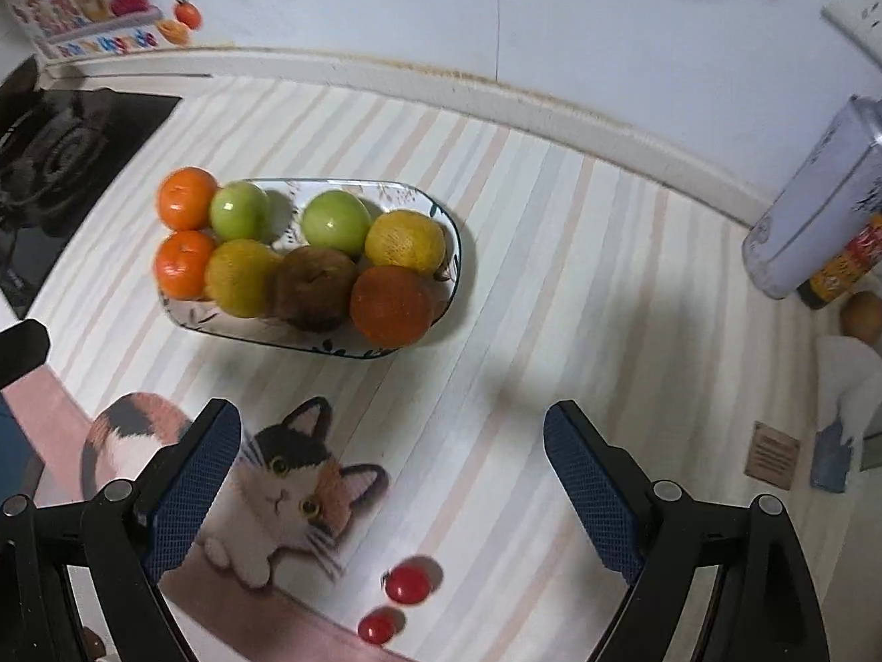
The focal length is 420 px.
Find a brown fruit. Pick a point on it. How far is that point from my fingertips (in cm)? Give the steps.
Where the fingertips would meet: pixel (393, 405), depth ≈ 12.9 cm
Brown fruit: pixel (391, 305), depth ≈ 25.8 cm
Ahead = object depth - fingertip depth = 25.8 - 12.9 = 12.9 cm
Right of the fingertips ≈ 0.0 cm
Down from the fingertips ≈ -2.8 cm
Straight-line distance = sqrt(ahead^2 + right^2 + down^2) = sqrt(12.9^2 + 0.0^2 + (-2.8)^2) = 13.2 cm
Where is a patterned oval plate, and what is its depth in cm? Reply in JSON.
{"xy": [291, 197], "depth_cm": 37.5}
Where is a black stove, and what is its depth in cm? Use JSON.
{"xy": [50, 170], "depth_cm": 49.0}
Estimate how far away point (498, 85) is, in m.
0.38
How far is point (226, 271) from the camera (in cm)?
29.3
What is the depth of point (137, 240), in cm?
41.0
